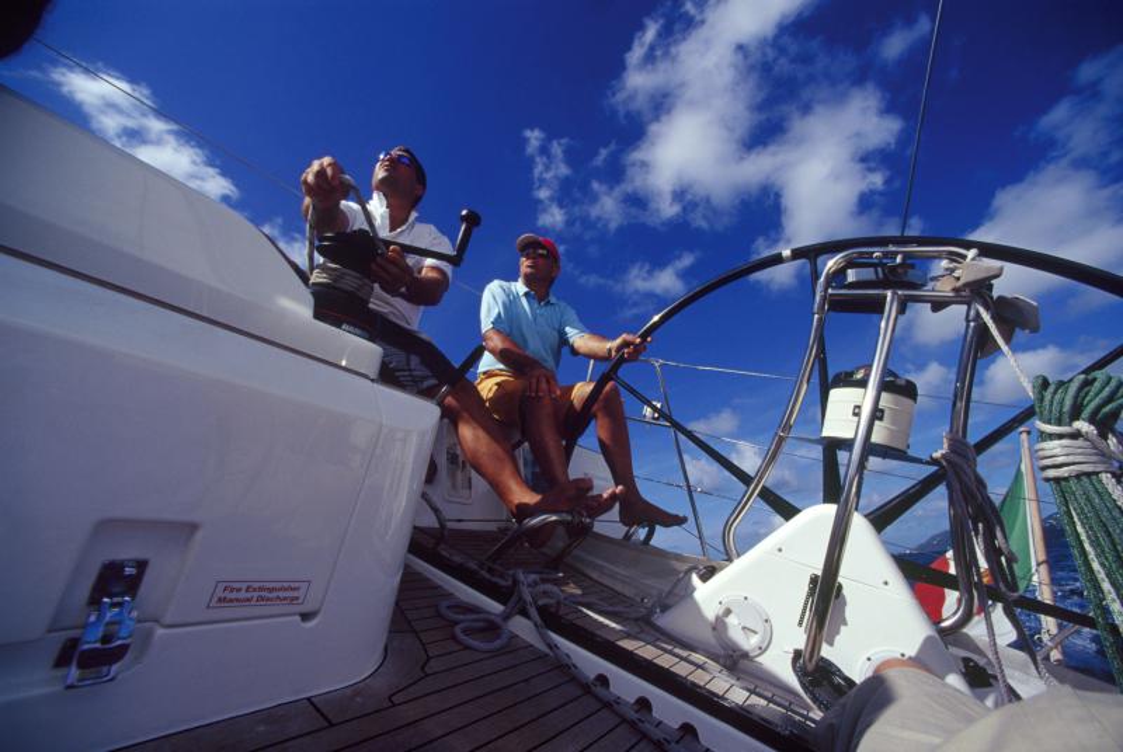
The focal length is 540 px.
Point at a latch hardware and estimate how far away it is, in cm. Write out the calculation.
Pixel: (107, 623)
Endpoints: (86, 685), (129, 559)
Apparent span = √((129 - 86)² + (685 - 559)²) = 133 px
Real span ≈ 10.8 cm
Distance = focal length · real span / apparent span = 540 · 10.8 / 133 = 43.8 cm
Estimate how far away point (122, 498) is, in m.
0.437
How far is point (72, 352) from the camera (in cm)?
41.9
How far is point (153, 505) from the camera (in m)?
0.448
